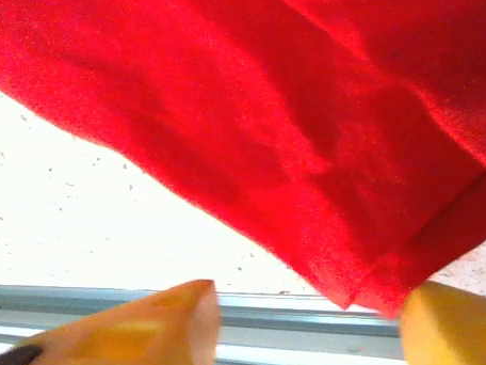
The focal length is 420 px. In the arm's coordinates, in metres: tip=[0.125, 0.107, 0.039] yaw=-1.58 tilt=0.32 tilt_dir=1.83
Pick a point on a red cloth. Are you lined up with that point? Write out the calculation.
Red cloth: at (328, 62)
Going straight down, the gripper lands at: (333, 235)
Gap right in the picture ≈ -0.004 m
Gap up in the picture ≈ 0.045 m
Picture right, in the arm's axes = (cos(yaw), sin(yaw)) = (cos(-1.58), sin(-1.58)) = (-0.009, -1.000)
Picture up, in the arm's axes = (-sin(yaw), cos(yaw)) = (1.000, -0.009)
Move = gap right · picture right + gap up · picture up = -0.004 · (-0.009, -1.000) + 0.045 · (1.000, -0.009) = (0.045, 0.004) m
New position = tip + move = (0.125, 0.107) + (0.045, 0.004) = (0.170, 0.111) m
Distance to move = √(0.045² + 0.004²) = 0.045 m
Lined up (within 0.02 m)? 0.045 ≥ 0.02, so no
